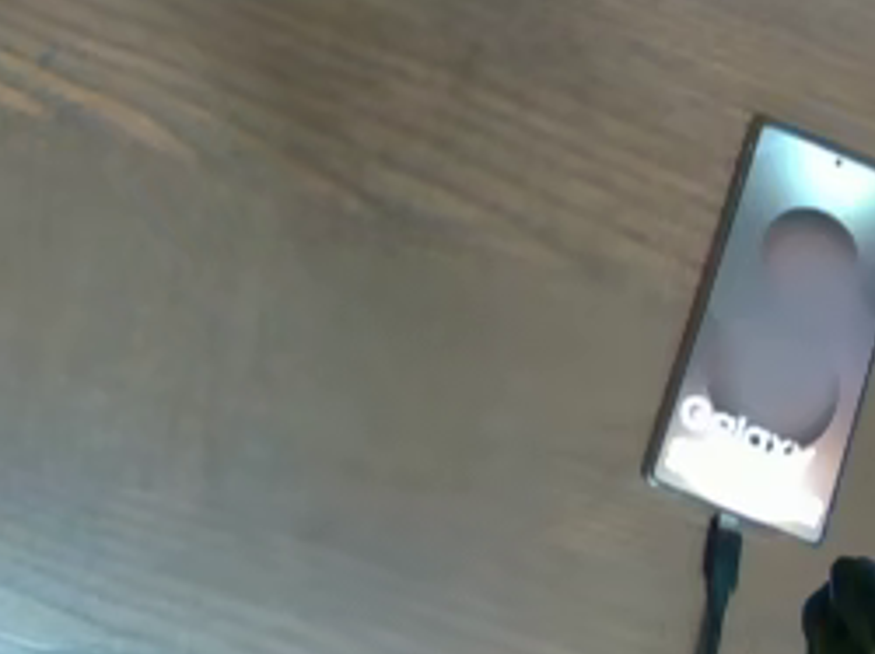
> Can you estimate how wide the phone actually is? (in millimeters)
Approx. 77 millimetres.
> Compute the real length of the phone. (in millimeters)
Approx. 159 millimetres.
> Please tell me the depth of the phone as seen from the camera. (in millimeters)
Approx. 476 millimetres.
